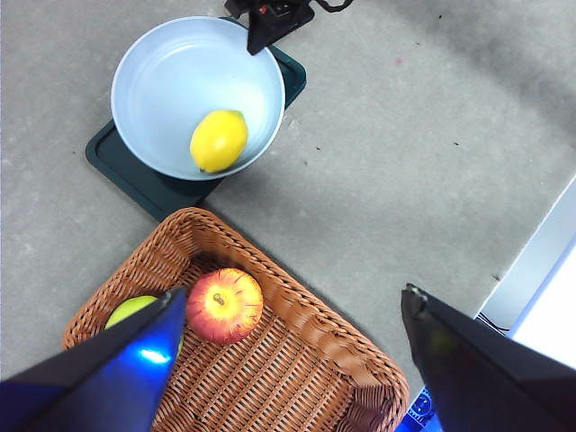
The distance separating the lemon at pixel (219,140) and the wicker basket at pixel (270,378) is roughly 10 in.
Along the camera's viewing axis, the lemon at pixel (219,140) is 18 in out.
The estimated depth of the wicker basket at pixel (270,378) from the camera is 17 in.
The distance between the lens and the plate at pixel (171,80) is 20 in.
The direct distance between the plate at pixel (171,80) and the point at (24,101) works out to 9 in.
